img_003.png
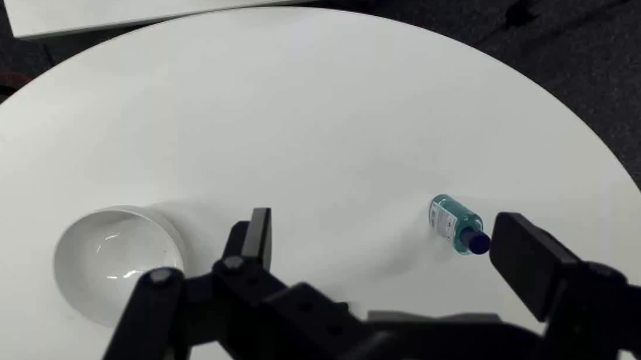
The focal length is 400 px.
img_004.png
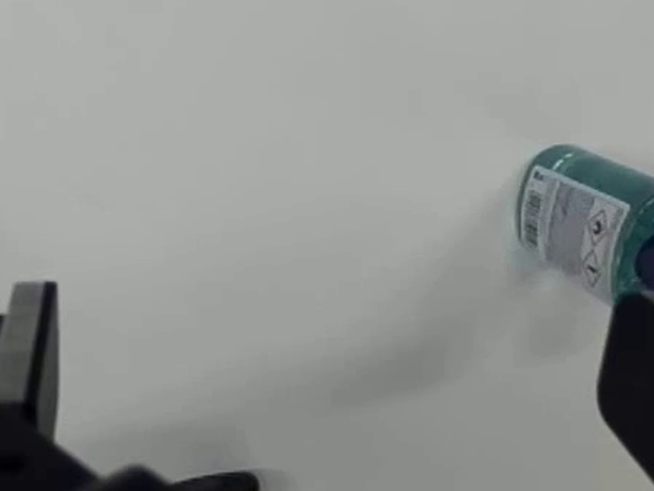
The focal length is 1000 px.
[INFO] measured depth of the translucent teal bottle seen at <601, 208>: 15.2 inches
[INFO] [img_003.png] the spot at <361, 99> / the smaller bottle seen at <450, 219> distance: 7.1 inches
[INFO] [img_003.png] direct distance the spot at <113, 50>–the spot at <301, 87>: 9.2 inches
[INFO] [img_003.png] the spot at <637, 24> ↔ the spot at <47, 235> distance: 62.6 inches
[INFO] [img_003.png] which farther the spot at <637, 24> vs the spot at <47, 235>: the spot at <637, 24>
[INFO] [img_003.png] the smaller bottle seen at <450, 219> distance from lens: 18.5 inches
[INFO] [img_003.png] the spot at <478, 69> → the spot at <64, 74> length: 20.1 inches
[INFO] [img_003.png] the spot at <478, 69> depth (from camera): 20.1 inches
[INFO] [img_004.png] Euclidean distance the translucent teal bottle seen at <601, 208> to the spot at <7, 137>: 9.0 inches
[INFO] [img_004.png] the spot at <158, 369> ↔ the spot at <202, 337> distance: 1.0 inches
